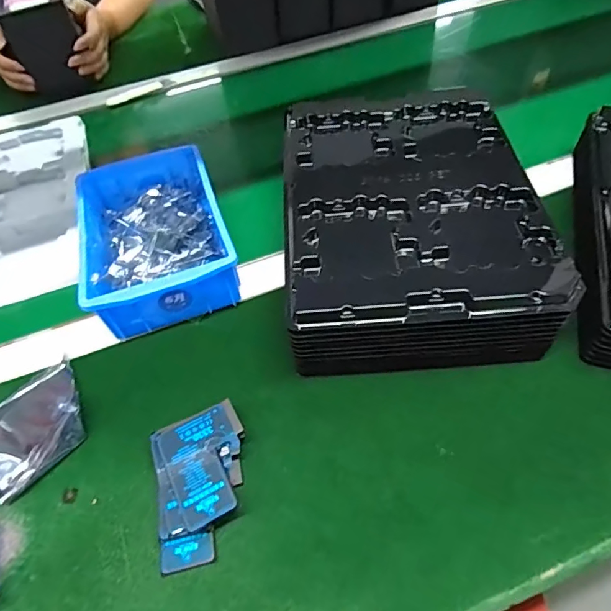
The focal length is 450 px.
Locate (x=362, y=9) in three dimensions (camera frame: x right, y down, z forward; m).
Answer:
(0.100, -0.520, 0.798)

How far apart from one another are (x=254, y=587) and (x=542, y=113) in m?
0.640

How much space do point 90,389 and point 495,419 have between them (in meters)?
0.330

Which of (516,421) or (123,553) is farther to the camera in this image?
(516,421)

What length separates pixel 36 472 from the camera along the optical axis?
34.1 centimetres

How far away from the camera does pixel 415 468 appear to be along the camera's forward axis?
328mm

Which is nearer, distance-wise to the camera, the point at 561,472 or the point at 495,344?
the point at 561,472

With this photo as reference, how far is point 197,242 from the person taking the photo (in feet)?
1.475

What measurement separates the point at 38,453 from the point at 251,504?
0.166 m

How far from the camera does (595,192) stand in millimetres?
423

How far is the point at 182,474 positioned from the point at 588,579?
37.24 inches

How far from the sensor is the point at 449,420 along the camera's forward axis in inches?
13.74

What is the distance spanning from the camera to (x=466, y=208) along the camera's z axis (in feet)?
1.317

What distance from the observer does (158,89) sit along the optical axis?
720mm

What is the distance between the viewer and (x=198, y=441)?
0.330 meters

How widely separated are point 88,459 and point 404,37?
0.801 m

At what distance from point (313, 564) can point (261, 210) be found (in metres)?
0.407

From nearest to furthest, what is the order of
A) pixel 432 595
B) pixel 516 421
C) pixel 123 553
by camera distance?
pixel 432 595 < pixel 123 553 < pixel 516 421

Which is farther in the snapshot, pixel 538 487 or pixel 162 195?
pixel 162 195

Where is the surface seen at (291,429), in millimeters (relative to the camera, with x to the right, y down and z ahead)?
(-11, 98, 358)

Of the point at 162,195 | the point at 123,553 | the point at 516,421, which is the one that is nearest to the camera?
the point at 123,553

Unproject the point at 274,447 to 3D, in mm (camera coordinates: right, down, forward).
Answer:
(-24, 109, 349)

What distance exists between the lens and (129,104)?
2.308 ft
